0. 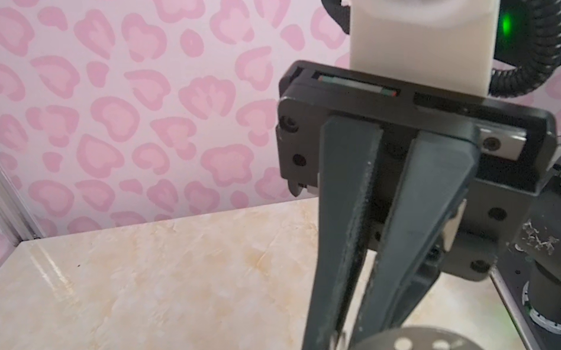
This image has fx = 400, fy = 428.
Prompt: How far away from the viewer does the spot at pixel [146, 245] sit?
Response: 642 millimetres

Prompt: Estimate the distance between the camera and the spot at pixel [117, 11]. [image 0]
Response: 586 millimetres

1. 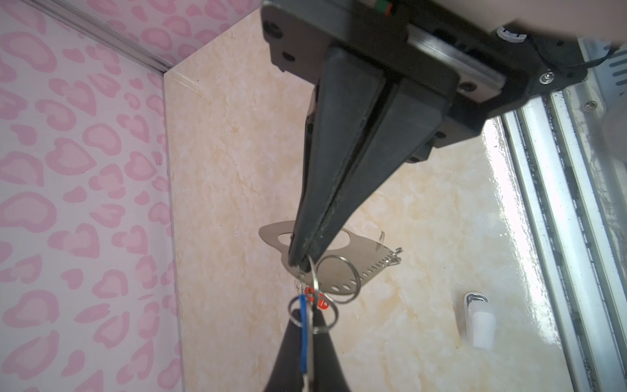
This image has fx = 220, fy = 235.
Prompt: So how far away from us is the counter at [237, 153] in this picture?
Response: 502 millimetres

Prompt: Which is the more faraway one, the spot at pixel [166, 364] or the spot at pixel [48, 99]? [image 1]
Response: the spot at pixel [166, 364]

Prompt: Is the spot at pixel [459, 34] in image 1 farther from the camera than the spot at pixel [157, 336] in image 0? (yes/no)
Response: no

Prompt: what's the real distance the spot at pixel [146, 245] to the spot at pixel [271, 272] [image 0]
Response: 220 millimetres

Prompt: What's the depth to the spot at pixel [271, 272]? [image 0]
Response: 535 millimetres

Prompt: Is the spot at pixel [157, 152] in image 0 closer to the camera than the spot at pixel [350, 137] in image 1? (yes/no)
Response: no

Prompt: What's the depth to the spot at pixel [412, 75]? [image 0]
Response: 143 millimetres

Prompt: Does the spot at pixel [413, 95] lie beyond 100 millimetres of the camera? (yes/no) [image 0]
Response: yes

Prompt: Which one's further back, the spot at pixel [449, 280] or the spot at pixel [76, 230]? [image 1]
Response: the spot at pixel [76, 230]

